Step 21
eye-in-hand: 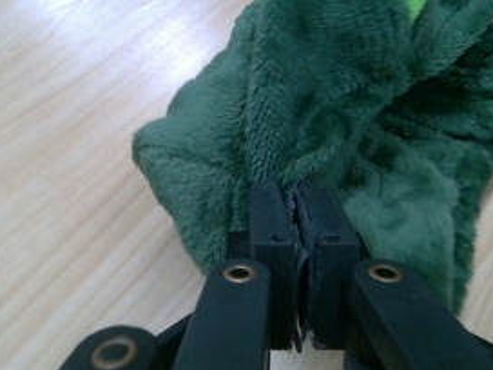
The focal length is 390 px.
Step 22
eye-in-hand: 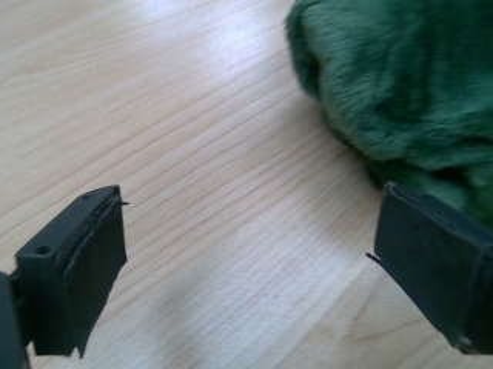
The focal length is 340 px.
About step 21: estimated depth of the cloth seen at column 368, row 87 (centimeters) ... 10
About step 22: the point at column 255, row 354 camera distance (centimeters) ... 11
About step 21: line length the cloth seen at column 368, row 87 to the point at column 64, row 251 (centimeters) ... 14
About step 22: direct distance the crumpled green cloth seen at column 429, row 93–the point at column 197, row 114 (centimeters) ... 10
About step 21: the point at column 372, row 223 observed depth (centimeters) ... 10
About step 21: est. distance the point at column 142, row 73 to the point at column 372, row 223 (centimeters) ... 17
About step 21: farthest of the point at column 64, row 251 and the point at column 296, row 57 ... point at column 64, row 251
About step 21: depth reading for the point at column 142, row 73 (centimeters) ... 22
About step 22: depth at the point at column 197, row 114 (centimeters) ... 18
